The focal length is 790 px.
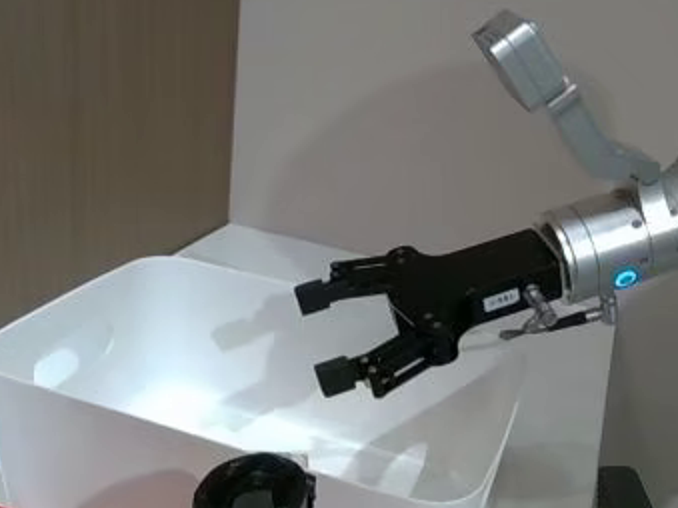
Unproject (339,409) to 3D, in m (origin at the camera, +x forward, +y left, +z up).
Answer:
(0.595, -0.001, -0.116)

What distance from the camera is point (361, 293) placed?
1.558 ft

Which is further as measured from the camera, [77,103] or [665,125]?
[665,125]

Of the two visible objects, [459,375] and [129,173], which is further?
[129,173]

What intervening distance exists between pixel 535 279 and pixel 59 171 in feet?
1.47

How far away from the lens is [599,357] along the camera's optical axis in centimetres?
76.4

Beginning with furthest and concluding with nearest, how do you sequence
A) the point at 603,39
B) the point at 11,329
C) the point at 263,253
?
the point at 263,253, the point at 603,39, the point at 11,329

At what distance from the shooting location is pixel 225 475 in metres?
0.30

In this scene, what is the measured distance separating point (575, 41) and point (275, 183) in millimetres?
387

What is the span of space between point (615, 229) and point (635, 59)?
1.391 ft

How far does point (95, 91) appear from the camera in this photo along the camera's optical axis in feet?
2.36

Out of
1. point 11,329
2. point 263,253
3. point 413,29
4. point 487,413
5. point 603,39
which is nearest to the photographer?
point 11,329

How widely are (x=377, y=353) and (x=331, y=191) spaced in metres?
0.54

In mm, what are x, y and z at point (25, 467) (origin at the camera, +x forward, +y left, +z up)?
(457, 175, -119)

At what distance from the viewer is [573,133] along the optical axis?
0.40 m

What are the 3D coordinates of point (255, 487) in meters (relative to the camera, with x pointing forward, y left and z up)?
(0.294, 0.030, -0.086)

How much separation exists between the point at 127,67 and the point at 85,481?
437 millimetres

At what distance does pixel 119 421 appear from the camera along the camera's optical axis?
1.354ft

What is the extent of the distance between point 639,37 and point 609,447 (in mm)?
486

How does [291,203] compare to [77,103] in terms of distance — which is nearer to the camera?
[77,103]

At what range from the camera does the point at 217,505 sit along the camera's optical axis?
0.928ft

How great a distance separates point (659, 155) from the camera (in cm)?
80.3

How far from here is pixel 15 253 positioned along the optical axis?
26.52 inches
